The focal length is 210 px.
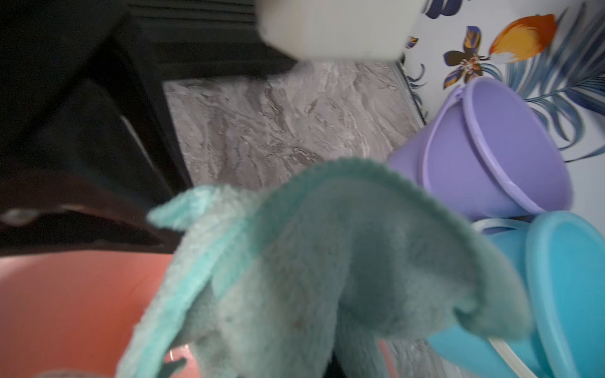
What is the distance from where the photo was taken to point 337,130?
1.422 feet

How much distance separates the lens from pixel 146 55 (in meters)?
0.075

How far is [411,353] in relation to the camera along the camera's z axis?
1.085 ft

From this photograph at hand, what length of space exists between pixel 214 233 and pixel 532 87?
618 mm

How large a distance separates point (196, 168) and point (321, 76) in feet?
1.081

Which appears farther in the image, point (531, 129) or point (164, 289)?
point (531, 129)

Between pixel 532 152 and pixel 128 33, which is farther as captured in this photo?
pixel 532 152

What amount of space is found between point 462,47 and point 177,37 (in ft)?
1.972

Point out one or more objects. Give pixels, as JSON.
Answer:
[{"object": "cloth", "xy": [310, 261]}]

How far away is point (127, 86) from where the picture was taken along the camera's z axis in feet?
0.220

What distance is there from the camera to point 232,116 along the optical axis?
360 mm

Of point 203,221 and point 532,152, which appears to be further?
point 532,152

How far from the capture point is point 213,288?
62 mm

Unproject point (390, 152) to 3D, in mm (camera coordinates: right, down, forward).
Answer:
(216, -71, 473)

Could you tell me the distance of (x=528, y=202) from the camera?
245mm

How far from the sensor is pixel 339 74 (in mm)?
494

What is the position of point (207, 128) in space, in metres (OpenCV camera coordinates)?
(-0.137, -0.084, 0.333)

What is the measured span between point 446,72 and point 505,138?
25.4cm
